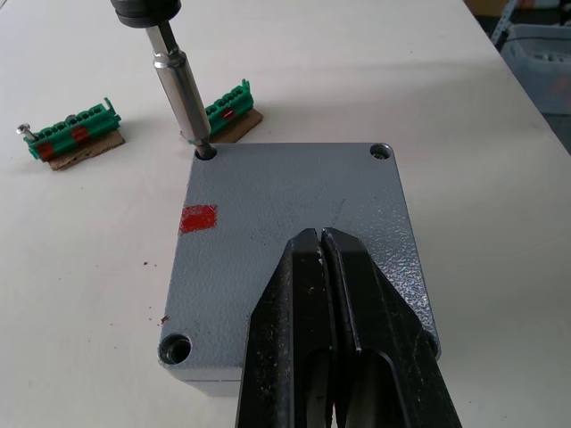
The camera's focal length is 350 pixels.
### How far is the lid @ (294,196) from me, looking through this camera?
Approximately 11.3cm.

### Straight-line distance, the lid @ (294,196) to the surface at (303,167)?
The distance is about 1.3cm.

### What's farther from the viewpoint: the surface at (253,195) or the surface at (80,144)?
Farther: the surface at (80,144)

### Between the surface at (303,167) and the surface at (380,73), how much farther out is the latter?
That's about 12.5cm.

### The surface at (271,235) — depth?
Maybe 10.5cm.

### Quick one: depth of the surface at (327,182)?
Looks like 11.7cm.

